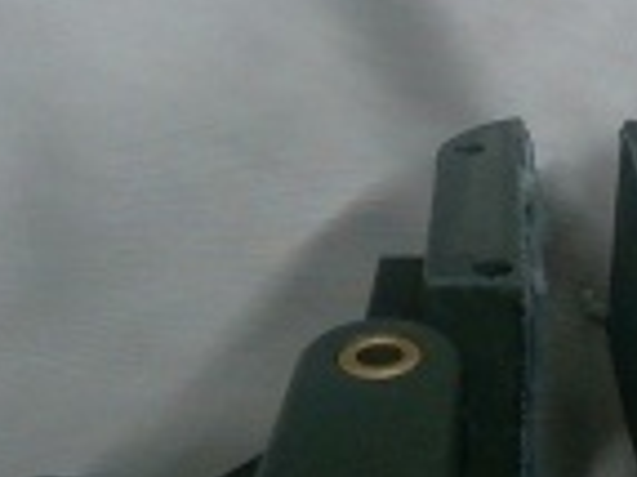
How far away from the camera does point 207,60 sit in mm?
134

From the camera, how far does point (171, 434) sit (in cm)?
11.6

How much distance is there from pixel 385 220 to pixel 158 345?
31 mm

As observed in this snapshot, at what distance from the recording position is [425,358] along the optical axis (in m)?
0.072

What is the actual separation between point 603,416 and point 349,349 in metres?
0.038

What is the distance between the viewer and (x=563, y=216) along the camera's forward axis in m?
0.114

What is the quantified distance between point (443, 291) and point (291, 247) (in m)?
0.044

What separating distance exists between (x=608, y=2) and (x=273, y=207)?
0.058 metres

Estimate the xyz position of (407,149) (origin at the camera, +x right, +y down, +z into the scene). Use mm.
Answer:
(12, -11, 122)

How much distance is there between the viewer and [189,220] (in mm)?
125

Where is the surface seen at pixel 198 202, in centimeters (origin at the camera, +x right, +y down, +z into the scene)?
(-1.5, -0.5, 12.6)

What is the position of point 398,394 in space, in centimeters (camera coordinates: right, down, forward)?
(0.6, 1.1, 6.9)

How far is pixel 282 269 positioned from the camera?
0.404 ft

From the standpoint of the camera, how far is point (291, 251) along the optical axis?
0.398 feet

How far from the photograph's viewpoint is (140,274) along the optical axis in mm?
123

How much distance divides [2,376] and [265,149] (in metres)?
0.041

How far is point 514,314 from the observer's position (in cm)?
7.9

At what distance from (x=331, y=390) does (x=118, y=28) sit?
0.081m
